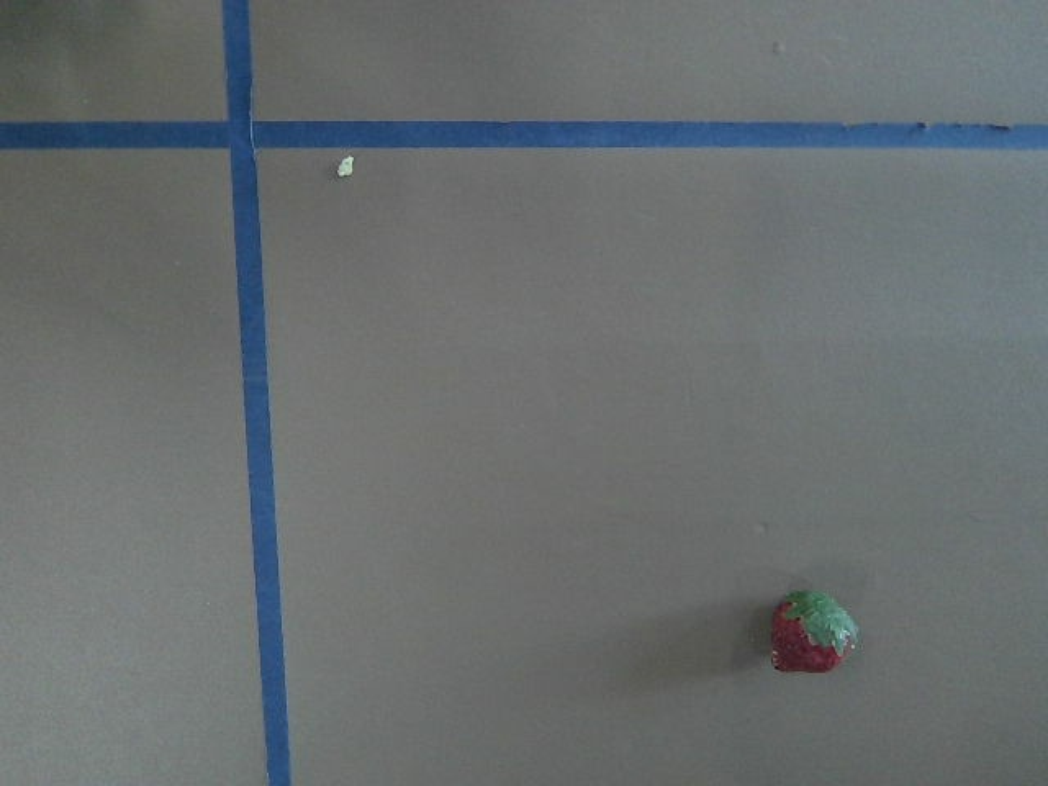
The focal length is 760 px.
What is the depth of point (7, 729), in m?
0.311
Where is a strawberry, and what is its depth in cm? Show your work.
Pixel: (813, 631)
Opposite edges: (772, 632), (857, 632)
Span in pixels = 857 - 772 = 85 px
True span: about 3.3 cm
Distance from the camera = focal length * true span / span in pixels = 760 * 3.3 / 85 = 29.5 cm
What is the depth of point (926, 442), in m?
0.318
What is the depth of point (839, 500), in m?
0.319
